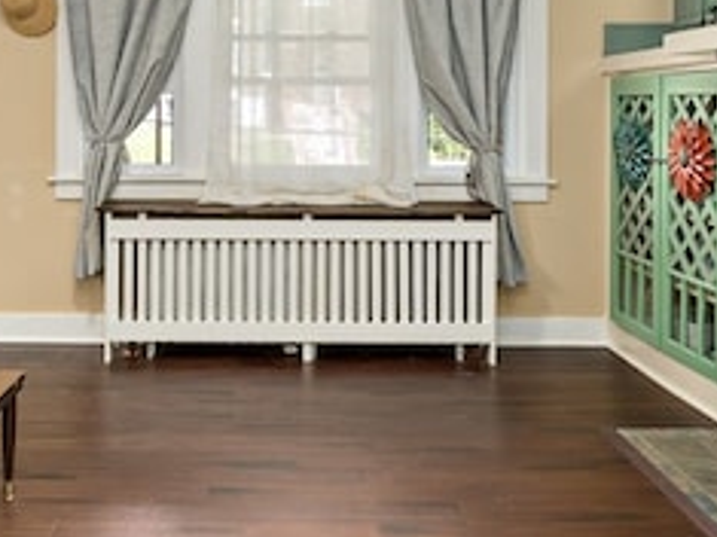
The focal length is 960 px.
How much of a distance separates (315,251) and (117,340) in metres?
1.03

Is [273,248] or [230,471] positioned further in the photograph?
[273,248]

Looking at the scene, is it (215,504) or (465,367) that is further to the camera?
(465,367)

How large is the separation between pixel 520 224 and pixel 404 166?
673 mm

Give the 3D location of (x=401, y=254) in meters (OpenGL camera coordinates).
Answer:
(0.19, 0.08, -4.63)

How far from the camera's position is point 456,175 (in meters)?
4.86

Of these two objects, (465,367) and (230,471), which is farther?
(465,367)

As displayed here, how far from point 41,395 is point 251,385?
885 mm

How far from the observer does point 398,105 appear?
470 centimetres

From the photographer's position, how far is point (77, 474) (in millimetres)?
3161

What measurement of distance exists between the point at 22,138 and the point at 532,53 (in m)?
2.58

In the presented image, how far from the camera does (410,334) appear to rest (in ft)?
15.3

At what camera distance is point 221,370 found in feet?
14.6

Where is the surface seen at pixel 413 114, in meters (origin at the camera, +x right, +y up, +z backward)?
(0.26, 0.77, -4.76)

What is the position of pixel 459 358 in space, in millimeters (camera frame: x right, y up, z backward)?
(448, -398, -4693)

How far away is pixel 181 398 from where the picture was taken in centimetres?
401

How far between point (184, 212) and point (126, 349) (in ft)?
2.42

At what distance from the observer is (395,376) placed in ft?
14.7

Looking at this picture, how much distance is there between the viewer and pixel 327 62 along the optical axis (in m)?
4.62

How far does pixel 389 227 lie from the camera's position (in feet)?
15.0

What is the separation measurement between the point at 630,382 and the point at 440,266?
3.09 feet
